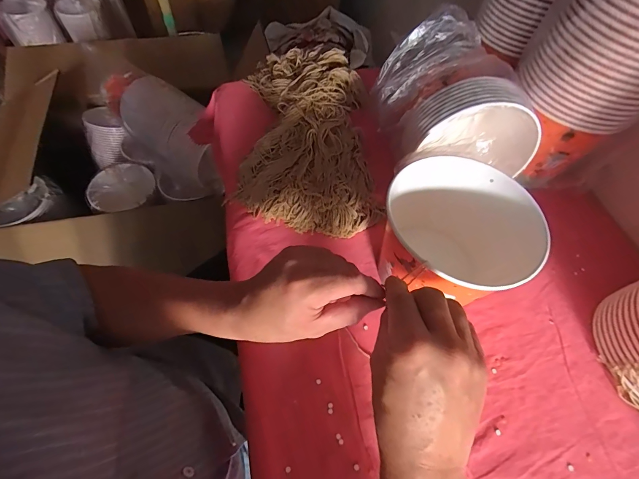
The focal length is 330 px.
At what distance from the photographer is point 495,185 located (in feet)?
1.274

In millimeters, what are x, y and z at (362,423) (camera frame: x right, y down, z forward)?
(46, 197, 350)

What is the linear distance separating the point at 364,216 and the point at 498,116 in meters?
0.291

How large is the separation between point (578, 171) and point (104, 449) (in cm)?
69.4

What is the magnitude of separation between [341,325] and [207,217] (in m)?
0.611

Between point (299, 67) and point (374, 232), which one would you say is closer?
point (374, 232)

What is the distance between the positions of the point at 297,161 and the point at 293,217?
0.292 ft

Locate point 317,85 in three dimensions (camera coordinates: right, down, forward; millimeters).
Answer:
(-4, -257, 549)

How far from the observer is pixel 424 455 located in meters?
0.218

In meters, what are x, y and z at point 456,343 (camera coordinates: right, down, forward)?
(0.092, 0.070, 0.222)

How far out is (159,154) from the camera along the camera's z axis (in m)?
0.885

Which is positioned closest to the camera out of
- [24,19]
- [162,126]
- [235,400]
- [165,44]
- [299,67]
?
[235,400]

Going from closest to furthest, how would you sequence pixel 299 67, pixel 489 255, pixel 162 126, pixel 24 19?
pixel 489 255 → pixel 299 67 → pixel 162 126 → pixel 24 19

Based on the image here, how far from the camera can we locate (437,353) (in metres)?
0.215

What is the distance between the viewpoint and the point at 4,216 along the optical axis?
2.520ft

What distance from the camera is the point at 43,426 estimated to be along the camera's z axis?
22.7cm

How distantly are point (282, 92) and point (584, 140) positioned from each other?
0.462 meters

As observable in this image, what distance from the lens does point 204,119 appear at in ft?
2.269

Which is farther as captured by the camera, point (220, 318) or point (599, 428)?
point (599, 428)

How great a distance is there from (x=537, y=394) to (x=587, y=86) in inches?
14.67

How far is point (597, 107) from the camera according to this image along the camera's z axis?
16.18 inches

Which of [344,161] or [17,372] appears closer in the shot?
[17,372]

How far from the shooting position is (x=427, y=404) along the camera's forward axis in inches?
8.46
